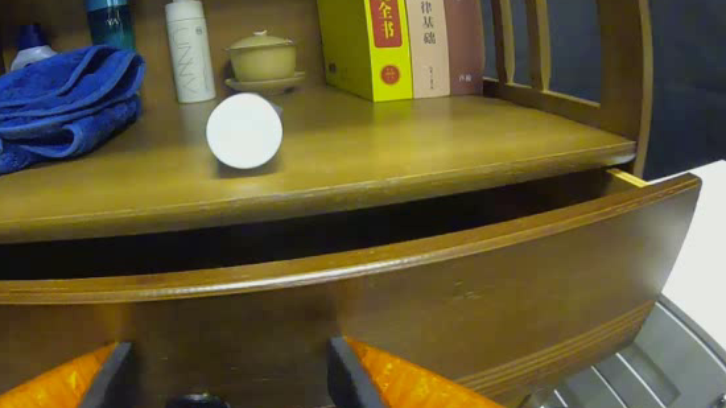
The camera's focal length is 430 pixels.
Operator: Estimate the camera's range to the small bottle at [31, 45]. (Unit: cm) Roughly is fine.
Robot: Depth: 33 cm.
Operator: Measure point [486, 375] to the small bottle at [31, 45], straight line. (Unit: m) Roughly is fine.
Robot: Approximately 0.52 m.
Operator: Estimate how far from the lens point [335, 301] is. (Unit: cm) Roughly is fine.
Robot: Approximately 13 cm.
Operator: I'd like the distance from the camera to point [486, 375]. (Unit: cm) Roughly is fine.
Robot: 17 cm.
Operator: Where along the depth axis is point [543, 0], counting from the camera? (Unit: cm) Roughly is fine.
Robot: Around 29 cm.
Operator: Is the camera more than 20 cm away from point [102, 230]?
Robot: no
